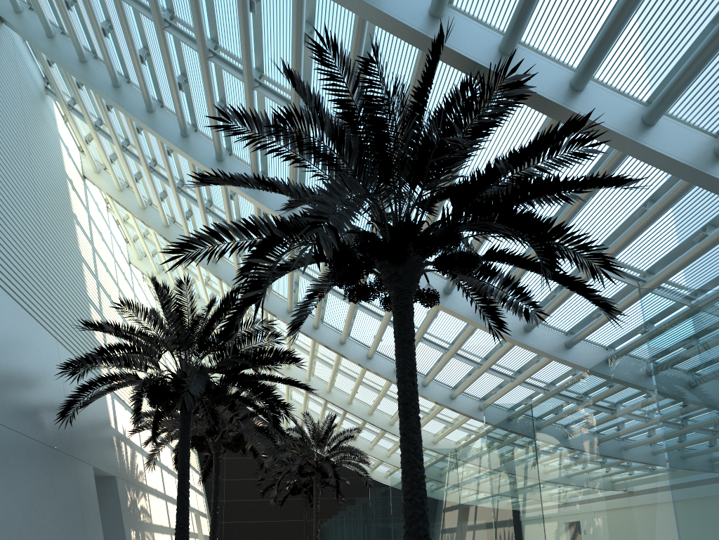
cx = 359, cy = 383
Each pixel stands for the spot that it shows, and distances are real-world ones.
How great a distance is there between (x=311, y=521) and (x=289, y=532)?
1404 millimetres

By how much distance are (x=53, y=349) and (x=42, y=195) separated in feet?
13.7

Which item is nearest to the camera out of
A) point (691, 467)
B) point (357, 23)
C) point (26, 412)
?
point (691, 467)

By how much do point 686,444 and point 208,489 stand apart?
113ft

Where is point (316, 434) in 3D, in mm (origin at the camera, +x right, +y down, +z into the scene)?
(-1749, 2055, 24792)

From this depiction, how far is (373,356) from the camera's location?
1907cm

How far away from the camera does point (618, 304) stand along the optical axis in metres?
11.1

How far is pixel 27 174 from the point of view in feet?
43.4

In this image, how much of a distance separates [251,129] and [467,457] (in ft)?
16.2

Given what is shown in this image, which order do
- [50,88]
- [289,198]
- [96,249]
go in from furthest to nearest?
[96,249] → [50,88] → [289,198]

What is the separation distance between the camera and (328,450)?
24.9m

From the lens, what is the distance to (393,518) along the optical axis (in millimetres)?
11422

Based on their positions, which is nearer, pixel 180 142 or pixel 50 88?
pixel 180 142

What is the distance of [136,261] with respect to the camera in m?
25.4

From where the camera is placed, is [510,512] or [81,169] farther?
[81,169]

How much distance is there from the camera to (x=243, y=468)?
36.2 meters

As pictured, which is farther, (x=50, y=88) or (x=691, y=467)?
(x=50, y=88)

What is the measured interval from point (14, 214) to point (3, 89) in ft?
10.6

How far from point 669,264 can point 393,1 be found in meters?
6.04

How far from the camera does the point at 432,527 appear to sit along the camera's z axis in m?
8.64

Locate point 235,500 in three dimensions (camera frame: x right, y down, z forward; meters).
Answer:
(-7.21, 6.79, 35.62)

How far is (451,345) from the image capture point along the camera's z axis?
644 inches

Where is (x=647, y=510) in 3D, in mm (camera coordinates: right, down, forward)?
(2003, 882, 4264)
